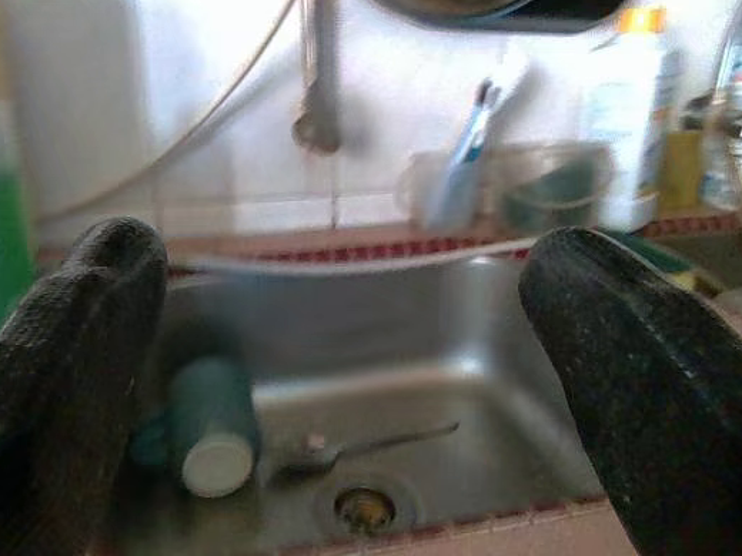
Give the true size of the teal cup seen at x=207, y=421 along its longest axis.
About 0.118 meters
